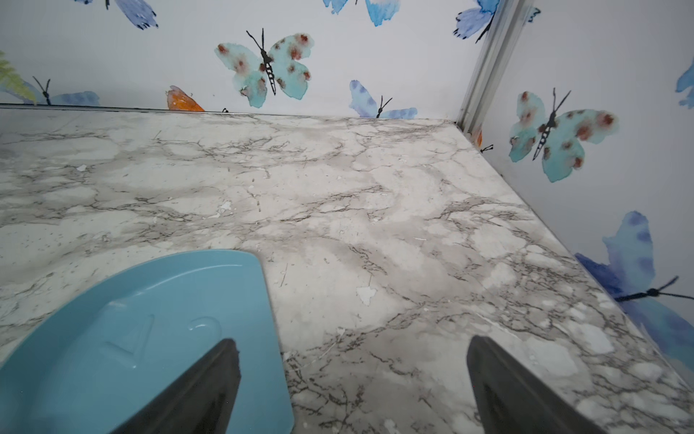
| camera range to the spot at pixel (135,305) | 17 centimeters |
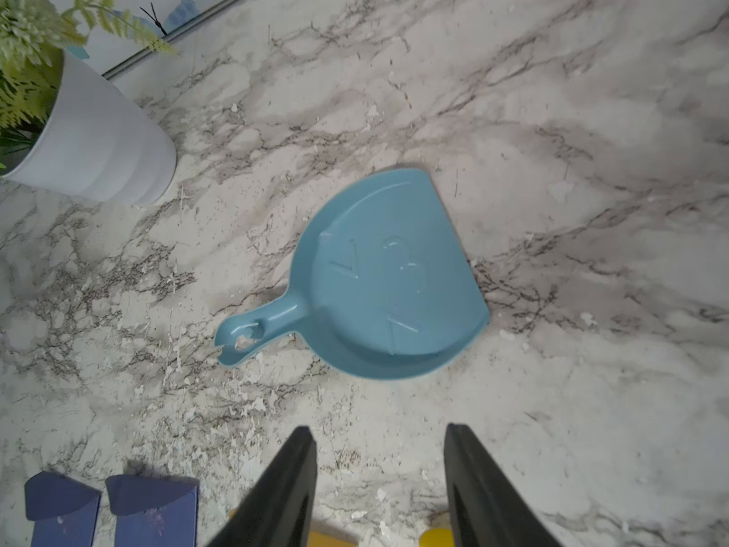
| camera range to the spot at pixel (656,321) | 17 centimeters |
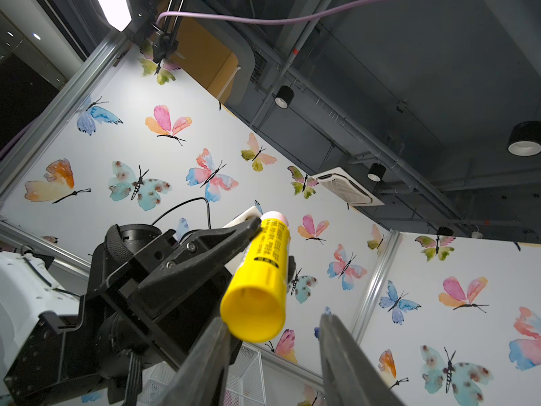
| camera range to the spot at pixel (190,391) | 6 centimeters |
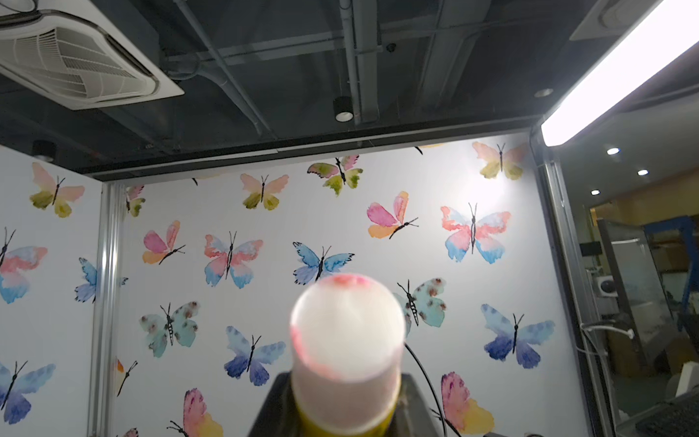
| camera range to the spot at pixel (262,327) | 72 centimeters |
